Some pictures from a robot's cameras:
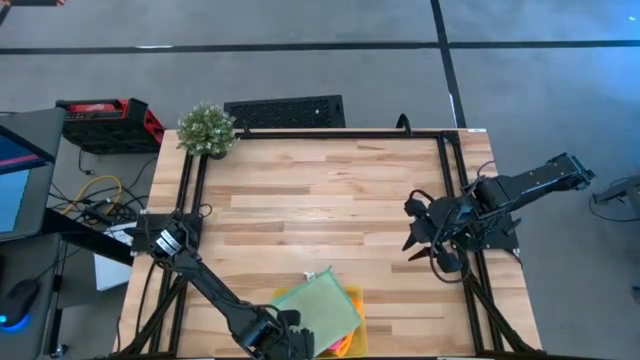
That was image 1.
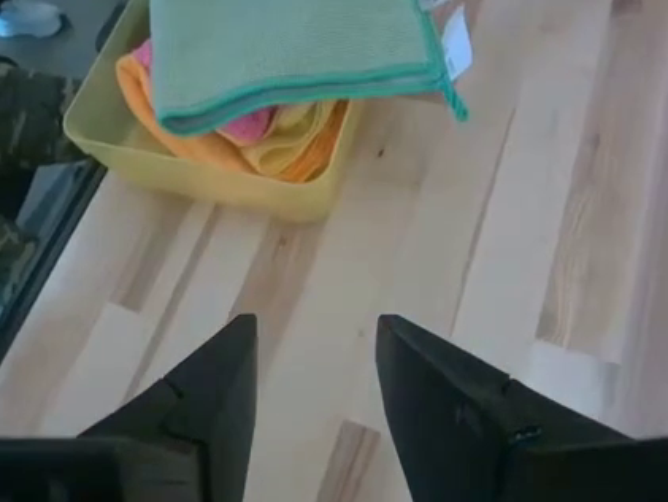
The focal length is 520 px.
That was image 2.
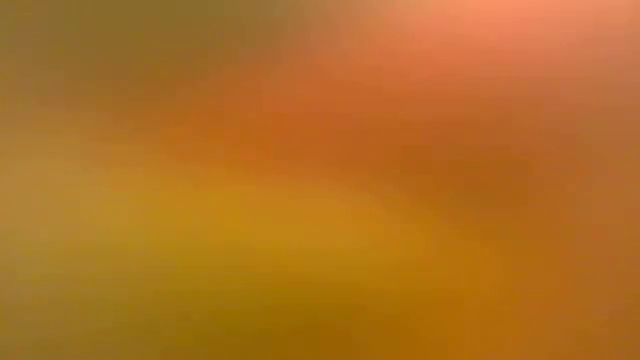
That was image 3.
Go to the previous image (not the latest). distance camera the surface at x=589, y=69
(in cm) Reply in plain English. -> In camera coordinates, the surface at x=589, y=69 has a depth of 37.8 centimeters.
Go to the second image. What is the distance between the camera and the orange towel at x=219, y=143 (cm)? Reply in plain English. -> In camera coordinates, the orange towel at x=219, y=143 has a depth of 33.7 centimeters.
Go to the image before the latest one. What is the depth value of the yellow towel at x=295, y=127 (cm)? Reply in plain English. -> The depth of the yellow towel at x=295, y=127 is 32.9 centimeters.
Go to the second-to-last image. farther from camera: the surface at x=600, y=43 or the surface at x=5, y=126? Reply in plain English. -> Comparing how far the surface at x=600, y=43 and the surface at x=5, y=126 are from the camera, the farther is the surface at x=5, y=126.
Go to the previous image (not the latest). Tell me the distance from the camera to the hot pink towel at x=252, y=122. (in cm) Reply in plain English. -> Seen from the camera, the hot pink towel at x=252, y=122 lies at a depth of 31.8 centimeters.
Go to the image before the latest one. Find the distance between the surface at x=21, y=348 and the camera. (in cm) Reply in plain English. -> The camera sees the surface at x=21, y=348 at a depth of 33.1 centimeters.
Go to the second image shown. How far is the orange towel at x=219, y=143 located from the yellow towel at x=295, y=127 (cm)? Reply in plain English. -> The orange towel at x=219, y=143 and the yellow towel at x=295, y=127 are 5.3 centimeters apart.
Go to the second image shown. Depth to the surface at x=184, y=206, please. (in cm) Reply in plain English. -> Measured from the camera, the surface at x=184, y=206 is 36.2 centimeters away.
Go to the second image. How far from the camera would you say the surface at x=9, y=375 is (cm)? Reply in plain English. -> From the look of it, the surface at x=9, y=375 is 32.4 centimeters from the camera.
